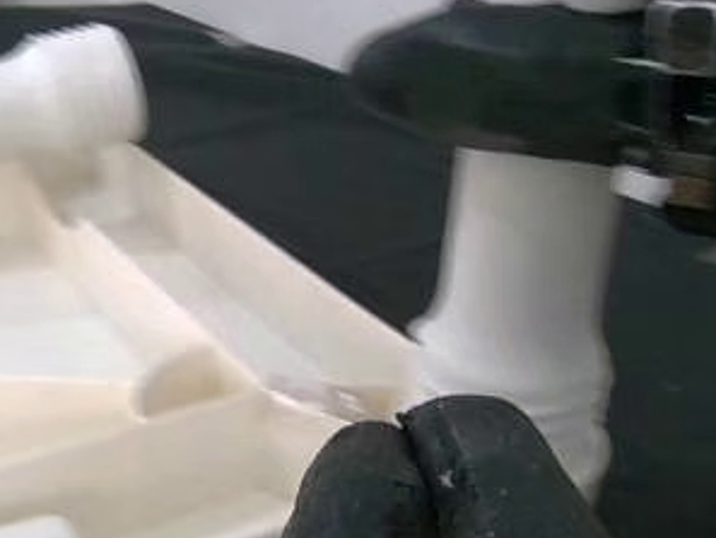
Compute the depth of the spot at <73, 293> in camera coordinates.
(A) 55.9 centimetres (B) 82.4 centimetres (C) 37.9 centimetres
C
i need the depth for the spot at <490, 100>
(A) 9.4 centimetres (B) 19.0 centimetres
B
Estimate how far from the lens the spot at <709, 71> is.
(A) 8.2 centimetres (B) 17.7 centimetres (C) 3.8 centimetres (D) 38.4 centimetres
B
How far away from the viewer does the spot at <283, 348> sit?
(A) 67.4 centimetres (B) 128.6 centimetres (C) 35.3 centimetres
C
